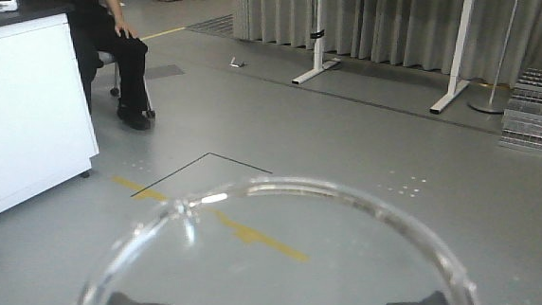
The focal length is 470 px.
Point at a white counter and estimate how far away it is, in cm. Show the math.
Position in the image: (26, 113)
Edge pixels: (3, 27), (40, 193)
Size in pixels = sqrt((40 - 3)**2 + (193 - 27)**2) = 170 px
Real size ~ 71.3 cm
Depth = focal length * real size / size in pixels = 470 * 71.3 / 170 = 197.1 cm
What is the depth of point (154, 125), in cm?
287.1
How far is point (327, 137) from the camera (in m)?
2.717
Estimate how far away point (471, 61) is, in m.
3.438
